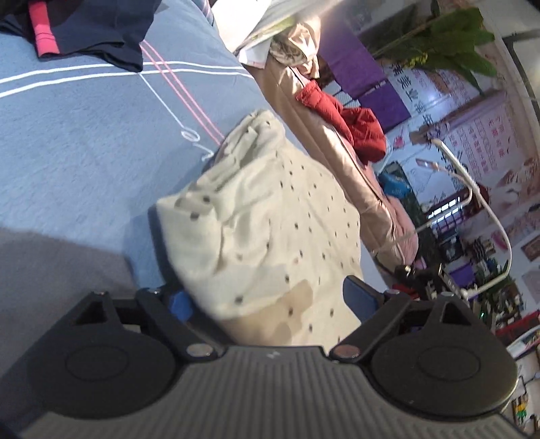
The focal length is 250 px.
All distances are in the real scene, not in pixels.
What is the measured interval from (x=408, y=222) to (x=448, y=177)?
9.759 ft

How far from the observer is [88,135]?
118 mm

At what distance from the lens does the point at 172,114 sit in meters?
0.192

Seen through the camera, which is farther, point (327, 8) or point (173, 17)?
point (327, 8)

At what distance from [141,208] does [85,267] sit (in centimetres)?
5.1

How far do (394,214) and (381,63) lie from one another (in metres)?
2.423

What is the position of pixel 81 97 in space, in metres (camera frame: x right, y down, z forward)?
(-0.130, -0.082, 0.120)

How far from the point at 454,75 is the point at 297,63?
133.92 inches

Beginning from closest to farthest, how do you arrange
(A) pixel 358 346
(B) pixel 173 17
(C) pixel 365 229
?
1. (A) pixel 358 346
2. (B) pixel 173 17
3. (C) pixel 365 229

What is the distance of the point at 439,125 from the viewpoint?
9.751 ft

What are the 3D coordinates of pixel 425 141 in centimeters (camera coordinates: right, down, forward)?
(232.7, -115.1, 317.2)

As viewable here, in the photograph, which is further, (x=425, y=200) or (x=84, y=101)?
(x=425, y=200)

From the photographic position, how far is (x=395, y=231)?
1.091 m

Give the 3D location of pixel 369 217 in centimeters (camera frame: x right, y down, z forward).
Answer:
(43.1, 0.1, 106.3)

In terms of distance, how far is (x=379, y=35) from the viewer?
93.96 inches

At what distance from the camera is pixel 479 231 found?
11.010 ft

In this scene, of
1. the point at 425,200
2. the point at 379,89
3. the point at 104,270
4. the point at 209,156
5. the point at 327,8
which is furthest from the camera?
the point at 425,200

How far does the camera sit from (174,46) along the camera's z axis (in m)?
0.239

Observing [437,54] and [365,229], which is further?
[437,54]

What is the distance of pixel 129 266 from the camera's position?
113mm

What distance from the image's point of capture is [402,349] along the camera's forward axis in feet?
0.180

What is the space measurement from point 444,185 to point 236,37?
155.67 inches

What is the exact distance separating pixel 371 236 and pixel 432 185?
10.604ft
